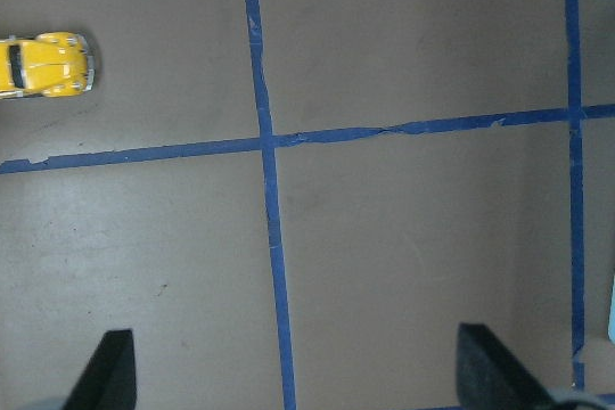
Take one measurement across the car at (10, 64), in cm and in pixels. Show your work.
Real span ≈ 4.4 cm
Edges: (8, 37), (13, 98)
Span in the image = sqrt((13 - 8)^2 + (98 - 37)^2) = 61 px
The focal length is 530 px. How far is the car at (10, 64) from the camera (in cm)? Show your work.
Distance = focal length * real span / span in the image = 530 * 4.4 / 61 = 38.2 cm
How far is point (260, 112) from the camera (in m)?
0.411
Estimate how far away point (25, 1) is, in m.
0.406
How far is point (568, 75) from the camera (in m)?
0.401
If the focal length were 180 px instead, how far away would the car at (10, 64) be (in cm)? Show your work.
Distance = focal length * real span / span in the image = 180 * 4.4 / 61 = 13.0 cm
